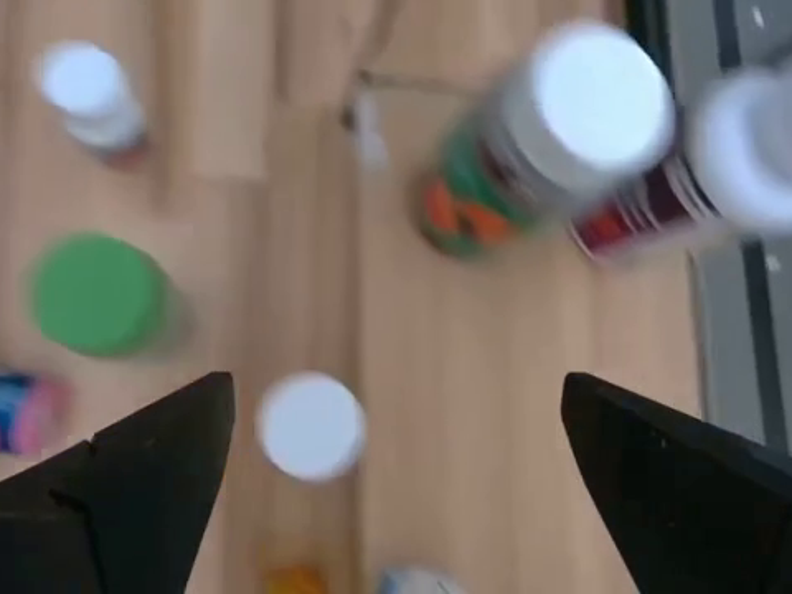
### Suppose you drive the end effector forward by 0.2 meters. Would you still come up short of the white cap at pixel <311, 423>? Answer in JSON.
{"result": false}

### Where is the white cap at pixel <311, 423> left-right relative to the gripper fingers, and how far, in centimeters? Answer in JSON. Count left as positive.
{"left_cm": 3.0}

